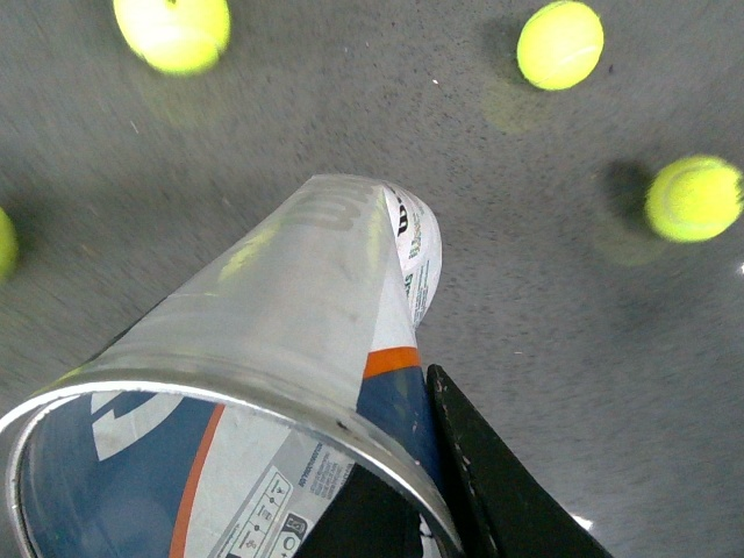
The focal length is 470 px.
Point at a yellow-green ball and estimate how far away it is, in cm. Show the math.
Location: (562, 40)
Opposite edges: (517, 45), (602, 45)
Size in pixels = 602 - 517 = 85 px
Real size ≈ 6.6 cm
Depth = focal length · real size / size in pixels = 470 · 6.6 / 85 = 36.5 cm
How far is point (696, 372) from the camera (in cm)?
37.3
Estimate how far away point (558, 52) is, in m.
0.364
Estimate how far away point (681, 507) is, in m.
0.336
